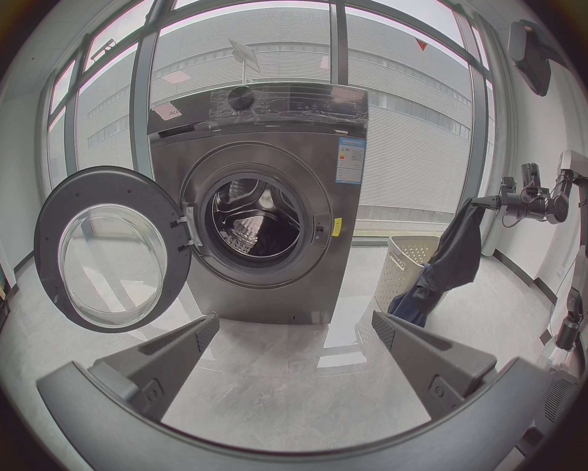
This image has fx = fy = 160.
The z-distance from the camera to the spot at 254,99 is 11 inches.
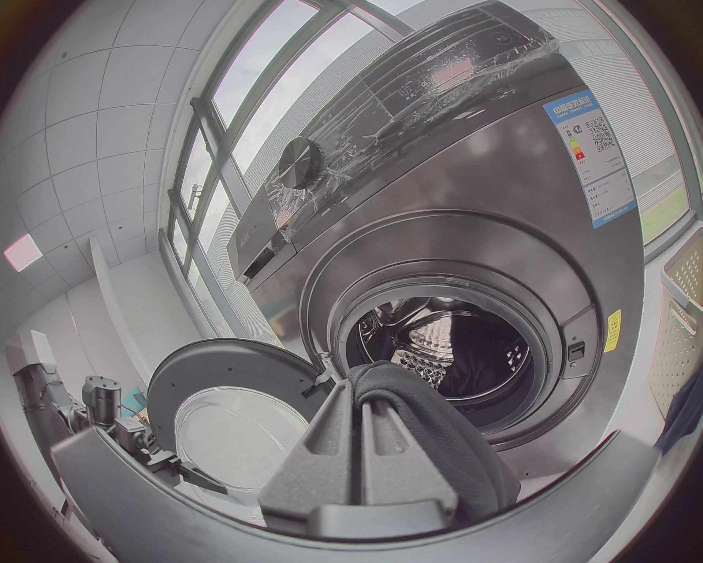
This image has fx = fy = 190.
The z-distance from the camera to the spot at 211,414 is 9 inches.
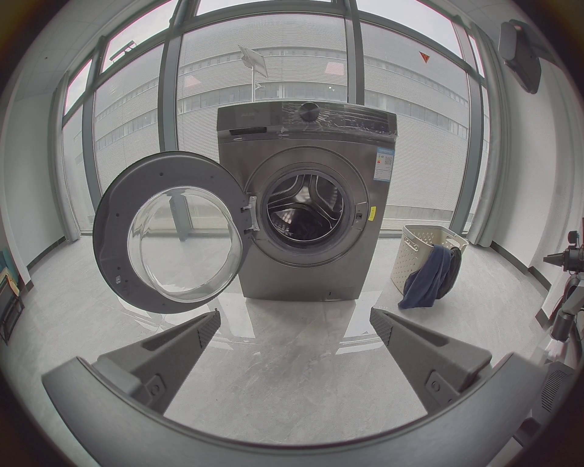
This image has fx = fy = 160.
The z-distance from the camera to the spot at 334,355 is 20 inches.
